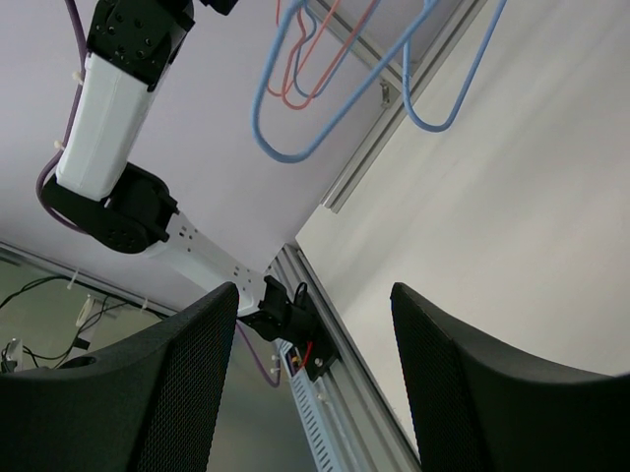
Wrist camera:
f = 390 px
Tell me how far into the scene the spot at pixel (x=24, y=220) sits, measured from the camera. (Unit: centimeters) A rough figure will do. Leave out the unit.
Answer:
76
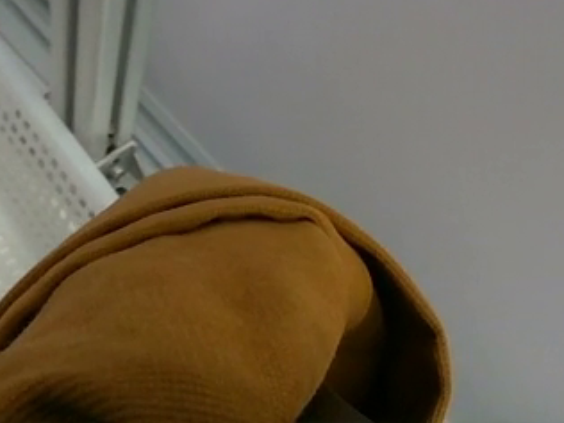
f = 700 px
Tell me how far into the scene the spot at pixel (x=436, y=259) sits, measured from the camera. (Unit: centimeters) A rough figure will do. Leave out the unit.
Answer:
43
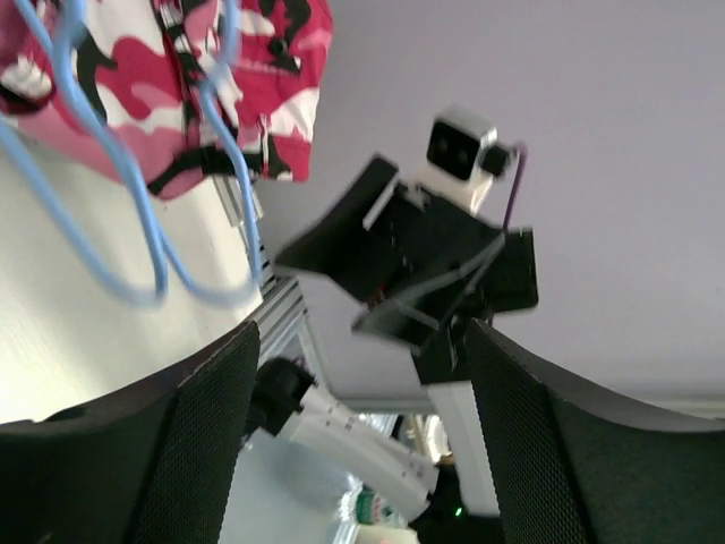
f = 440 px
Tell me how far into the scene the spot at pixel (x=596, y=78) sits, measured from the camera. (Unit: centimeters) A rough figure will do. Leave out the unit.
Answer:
55
